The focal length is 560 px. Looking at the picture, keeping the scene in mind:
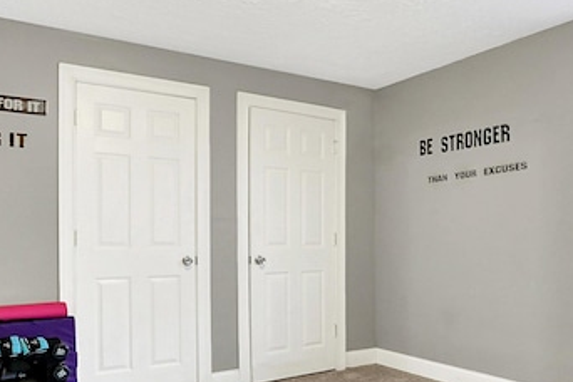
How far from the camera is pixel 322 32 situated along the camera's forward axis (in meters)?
3.84

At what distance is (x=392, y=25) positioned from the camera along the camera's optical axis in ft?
12.0

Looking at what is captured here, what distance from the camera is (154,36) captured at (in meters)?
4.08

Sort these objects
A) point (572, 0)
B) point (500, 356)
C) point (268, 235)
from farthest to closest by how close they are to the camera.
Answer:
point (268, 235), point (500, 356), point (572, 0)

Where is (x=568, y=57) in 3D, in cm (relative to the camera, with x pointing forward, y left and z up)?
(338, -178, 85)

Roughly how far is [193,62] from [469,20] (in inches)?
80.8

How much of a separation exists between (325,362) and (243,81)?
242 centimetres

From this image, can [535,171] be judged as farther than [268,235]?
No

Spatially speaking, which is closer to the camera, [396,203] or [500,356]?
[500,356]

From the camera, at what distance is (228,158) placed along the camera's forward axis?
4490 mm

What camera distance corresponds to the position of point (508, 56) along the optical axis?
382 centimetres

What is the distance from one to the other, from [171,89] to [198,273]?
1.35 meters

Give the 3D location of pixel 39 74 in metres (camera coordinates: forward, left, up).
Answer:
(3.97, 1.53, 0.73)

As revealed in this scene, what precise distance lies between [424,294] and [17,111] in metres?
3.13

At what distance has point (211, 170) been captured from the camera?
442 cm

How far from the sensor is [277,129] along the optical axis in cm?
470

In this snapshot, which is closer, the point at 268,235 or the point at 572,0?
the point at 572,0

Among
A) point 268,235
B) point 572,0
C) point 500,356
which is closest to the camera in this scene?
point 572,0

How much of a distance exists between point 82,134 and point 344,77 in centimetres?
207

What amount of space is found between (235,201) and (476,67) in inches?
82.4

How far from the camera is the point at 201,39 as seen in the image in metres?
4.09

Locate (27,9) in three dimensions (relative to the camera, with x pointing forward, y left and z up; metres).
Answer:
(3.73, 1.49, 1.06)

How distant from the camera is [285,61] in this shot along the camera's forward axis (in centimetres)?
447
